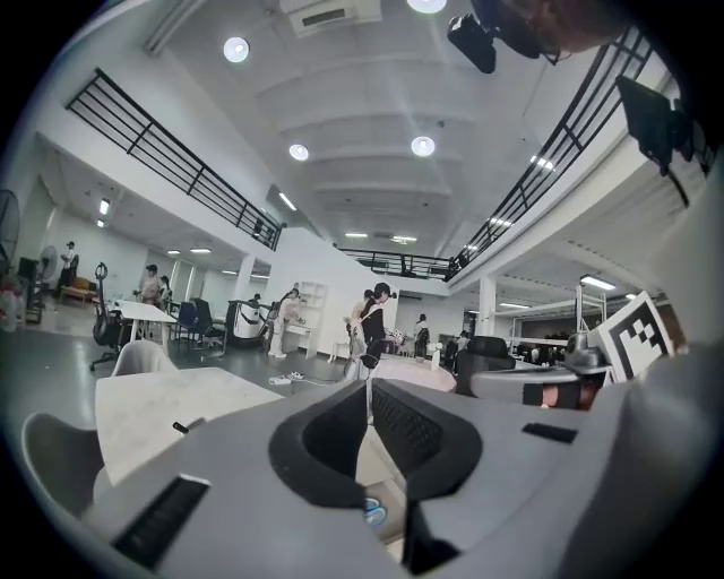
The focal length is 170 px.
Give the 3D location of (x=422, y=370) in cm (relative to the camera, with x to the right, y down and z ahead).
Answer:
(53.8, 73.4, 143.2)

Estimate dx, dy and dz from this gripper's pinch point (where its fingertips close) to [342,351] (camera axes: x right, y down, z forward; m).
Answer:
(-0.526, 1.425, 3.872)

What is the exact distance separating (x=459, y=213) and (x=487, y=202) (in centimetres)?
102.7

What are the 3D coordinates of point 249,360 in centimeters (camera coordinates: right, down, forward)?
(-207.3, 127.3, 263.6)

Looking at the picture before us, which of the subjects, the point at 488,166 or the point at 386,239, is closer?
the point at 488,166

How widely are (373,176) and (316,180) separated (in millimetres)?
2058

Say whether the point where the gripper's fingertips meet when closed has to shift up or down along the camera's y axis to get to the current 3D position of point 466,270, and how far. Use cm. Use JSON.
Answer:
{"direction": "up", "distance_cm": 51.1}

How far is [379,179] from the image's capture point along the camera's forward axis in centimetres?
491.9

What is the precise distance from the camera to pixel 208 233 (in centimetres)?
274.2

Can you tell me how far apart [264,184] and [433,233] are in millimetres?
6539

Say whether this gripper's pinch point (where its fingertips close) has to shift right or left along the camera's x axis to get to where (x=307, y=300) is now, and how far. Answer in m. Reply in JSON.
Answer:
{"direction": "left", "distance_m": 1.409}

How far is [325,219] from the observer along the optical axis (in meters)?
7.106

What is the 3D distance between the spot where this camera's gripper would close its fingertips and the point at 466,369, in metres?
1.582

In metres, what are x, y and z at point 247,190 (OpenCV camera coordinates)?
(-3.056, -2.628, 3.590)

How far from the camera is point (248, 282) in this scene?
153.48 inches

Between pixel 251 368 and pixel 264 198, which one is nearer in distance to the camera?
pixel 251 368

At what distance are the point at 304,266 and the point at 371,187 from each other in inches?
139.53

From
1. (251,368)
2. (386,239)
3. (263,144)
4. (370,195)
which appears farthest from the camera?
(386,239)

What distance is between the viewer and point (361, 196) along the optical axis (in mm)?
5747

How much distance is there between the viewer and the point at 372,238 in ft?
26.684

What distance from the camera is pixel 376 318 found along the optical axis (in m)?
1.744

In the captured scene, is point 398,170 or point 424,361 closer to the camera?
point 424,361

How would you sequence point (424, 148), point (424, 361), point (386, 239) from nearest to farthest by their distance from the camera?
point (424, 361) → point (424, 148) → point (386, 239)

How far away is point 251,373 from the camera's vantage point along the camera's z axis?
7.056 ft

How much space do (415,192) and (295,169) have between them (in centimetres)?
407.1

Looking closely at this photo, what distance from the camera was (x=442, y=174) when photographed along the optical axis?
4.183 meters

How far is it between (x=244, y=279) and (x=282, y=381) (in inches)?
114.02
